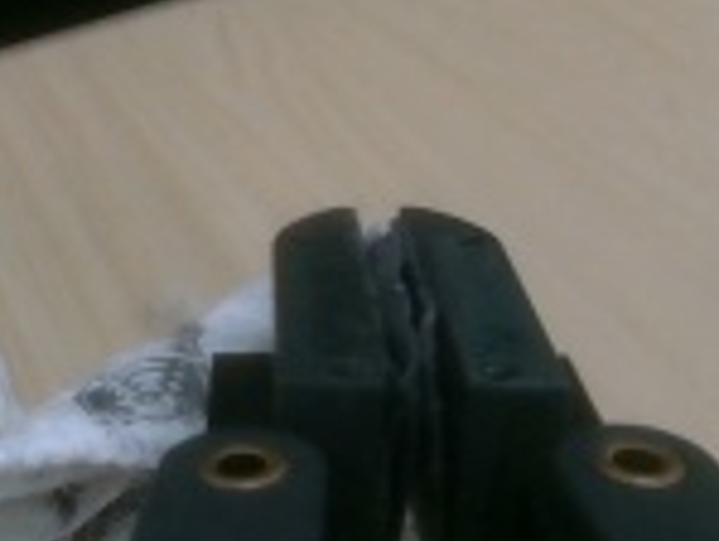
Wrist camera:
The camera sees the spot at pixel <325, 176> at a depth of 42.2 cm.
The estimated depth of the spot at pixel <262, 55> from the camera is 48.2 cm.
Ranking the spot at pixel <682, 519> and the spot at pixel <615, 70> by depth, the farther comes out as the spot at pixel <615, 70>.
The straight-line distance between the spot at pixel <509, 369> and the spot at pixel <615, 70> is 42.3 cm.
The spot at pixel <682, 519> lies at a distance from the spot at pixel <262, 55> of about 43.7 cm.
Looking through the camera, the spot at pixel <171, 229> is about 39.7 cm away.
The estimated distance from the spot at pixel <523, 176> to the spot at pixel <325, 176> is 7.9 cm.
